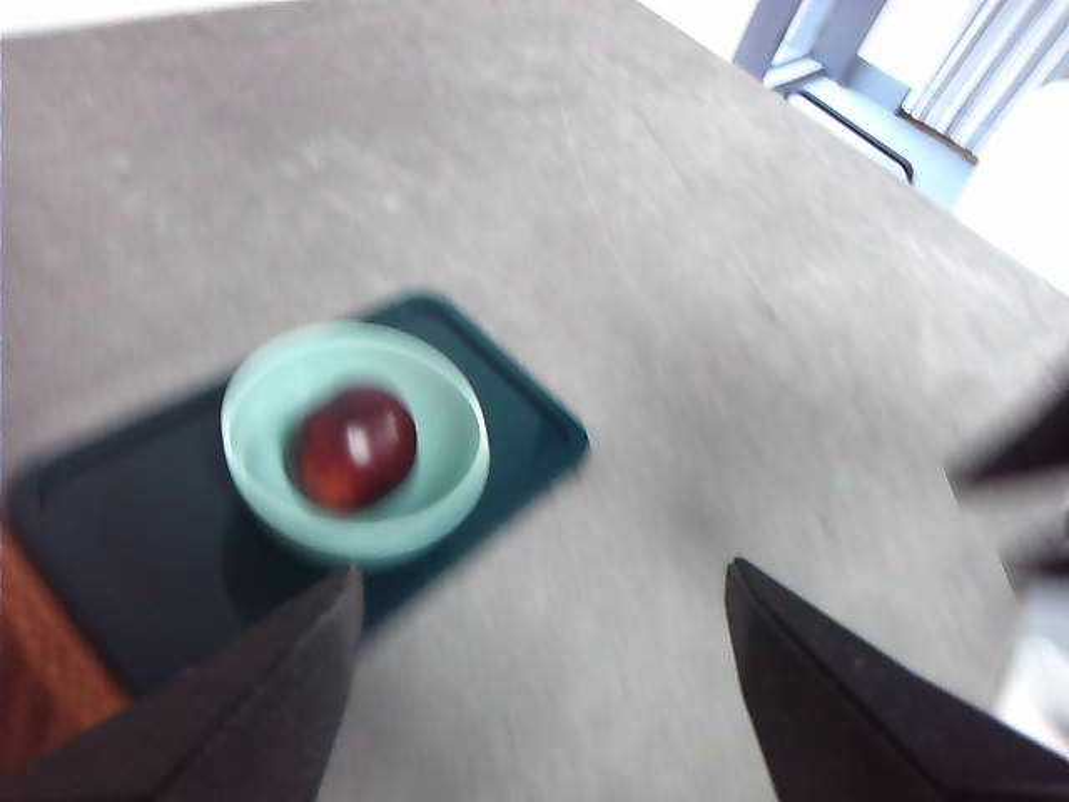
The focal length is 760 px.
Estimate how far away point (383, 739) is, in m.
0.331
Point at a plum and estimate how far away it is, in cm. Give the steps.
Location: (354, 446)
Edges: (299, 487), (410, 413)
Span in pixels = √((410 - 299)² + (487 - 413)²) = 133 px
Physical span ≈ 6.3 cm
Distance from the camera = focal length · physical span / span in pixels = 760 · 6.3 / 133 = 36.0 cm
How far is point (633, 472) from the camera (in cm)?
46.8
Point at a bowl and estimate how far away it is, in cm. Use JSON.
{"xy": [251, 436], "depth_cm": 36.9}
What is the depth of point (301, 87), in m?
0.628
